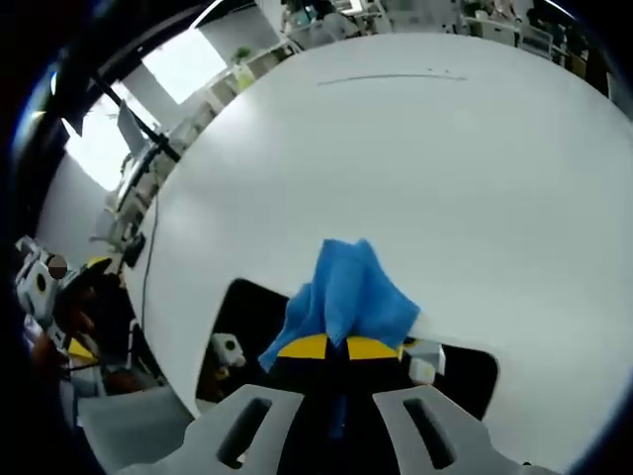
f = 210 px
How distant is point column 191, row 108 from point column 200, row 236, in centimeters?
Close to 380.7cm.
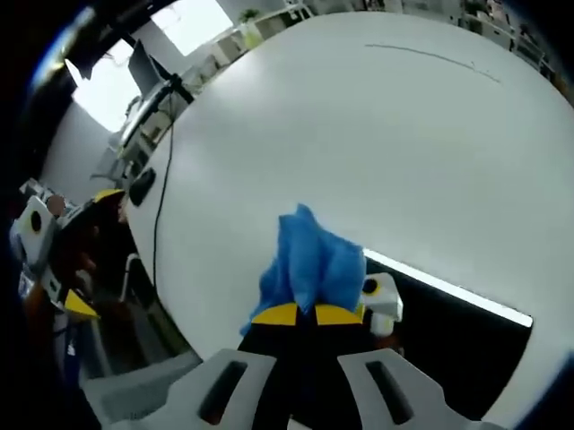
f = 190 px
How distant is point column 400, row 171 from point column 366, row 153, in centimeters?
Close to 3.7cm.
